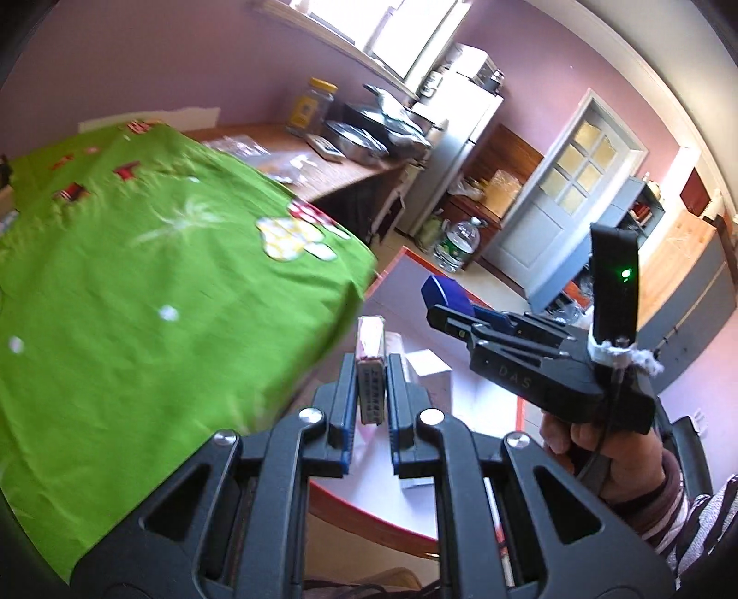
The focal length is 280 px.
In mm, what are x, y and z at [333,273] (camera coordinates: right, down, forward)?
(-30, -15, 217)

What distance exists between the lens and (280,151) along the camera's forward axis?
0.46 metres

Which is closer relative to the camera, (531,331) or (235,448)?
(235,448)

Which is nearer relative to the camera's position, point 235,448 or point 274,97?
point 235,448

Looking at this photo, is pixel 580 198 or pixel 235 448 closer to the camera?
pixel 235 448

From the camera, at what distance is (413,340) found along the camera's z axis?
42.1 centimetres

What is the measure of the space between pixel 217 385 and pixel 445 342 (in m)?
0.34

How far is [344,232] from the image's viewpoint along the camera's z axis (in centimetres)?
27.1

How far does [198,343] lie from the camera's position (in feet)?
0.43

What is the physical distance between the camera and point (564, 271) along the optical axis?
2.17 metres

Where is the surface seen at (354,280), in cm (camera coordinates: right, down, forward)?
(-1.3, -1.0, 22.5)

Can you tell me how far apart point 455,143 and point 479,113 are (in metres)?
0.28

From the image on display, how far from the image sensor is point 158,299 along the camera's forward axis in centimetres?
13.1

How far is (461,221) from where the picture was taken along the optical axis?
2035 millimetres

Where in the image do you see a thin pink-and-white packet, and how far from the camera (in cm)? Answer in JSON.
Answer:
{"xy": [370, 341], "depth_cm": 10.6}

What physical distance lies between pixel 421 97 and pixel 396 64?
0.41m

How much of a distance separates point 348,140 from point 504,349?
0.62 m

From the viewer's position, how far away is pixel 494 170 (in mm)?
2024
